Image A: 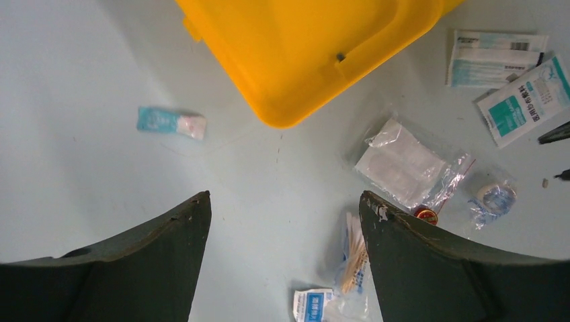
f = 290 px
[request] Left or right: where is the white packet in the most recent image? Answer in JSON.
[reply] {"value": "right"}
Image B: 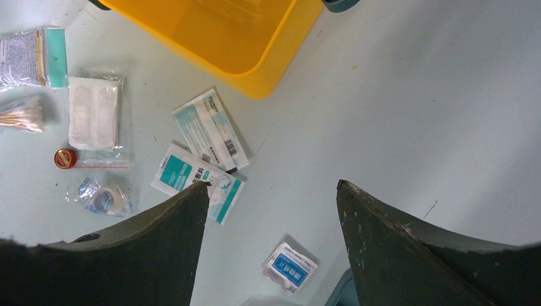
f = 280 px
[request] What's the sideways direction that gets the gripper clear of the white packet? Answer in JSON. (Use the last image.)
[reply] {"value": "right"}
